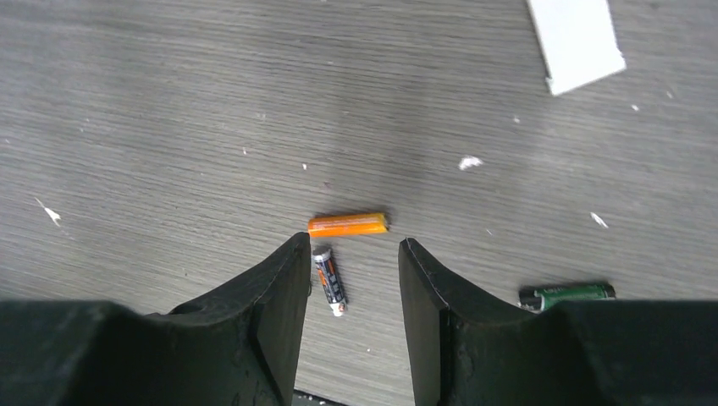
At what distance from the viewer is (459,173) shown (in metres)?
0.175

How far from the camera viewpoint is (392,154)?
179mm

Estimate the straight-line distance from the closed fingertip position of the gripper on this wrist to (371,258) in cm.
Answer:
5.9

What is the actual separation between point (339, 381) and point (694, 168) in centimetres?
22.9

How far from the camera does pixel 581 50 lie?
0.143m

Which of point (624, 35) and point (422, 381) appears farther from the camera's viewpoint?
point (624, 35)

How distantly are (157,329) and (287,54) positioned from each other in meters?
0.156

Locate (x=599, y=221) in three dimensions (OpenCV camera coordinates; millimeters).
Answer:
(111, 8, 169)

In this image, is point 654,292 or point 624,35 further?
point 654,292

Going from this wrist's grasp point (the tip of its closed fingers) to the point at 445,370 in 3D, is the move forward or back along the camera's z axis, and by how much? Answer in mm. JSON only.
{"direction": "back", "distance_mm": 81}

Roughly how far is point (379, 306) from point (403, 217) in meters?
0.061

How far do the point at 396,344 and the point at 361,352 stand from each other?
0.025 metres

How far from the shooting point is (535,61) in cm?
15.0

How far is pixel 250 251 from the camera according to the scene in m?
0.224

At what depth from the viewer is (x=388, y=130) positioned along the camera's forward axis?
175 mm

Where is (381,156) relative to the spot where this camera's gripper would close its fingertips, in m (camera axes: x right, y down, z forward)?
(0.013, -0.041, 0.031)

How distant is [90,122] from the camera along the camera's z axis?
215 mm

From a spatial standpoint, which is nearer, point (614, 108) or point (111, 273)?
point (614, 108)

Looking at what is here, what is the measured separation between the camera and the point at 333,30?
16.3 centimetres

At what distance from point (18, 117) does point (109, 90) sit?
77mm

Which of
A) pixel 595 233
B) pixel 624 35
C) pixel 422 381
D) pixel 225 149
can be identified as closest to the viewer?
pixel 422 381

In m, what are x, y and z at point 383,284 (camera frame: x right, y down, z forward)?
(0.013, 0.046, 0.211)

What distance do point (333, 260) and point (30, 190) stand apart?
21.8cm

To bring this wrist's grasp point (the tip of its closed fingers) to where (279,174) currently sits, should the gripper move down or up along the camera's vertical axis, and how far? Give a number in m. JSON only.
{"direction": "up", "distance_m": 0.033}

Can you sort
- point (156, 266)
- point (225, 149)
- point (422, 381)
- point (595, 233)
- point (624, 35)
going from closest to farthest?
point (422, 381)
point (624, 35)
point (595, 233)
point (225, 149)
point (156, 266)

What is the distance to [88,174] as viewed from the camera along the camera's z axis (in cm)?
23.1

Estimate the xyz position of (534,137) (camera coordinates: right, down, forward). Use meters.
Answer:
(0.077, -0.030, 0.161)
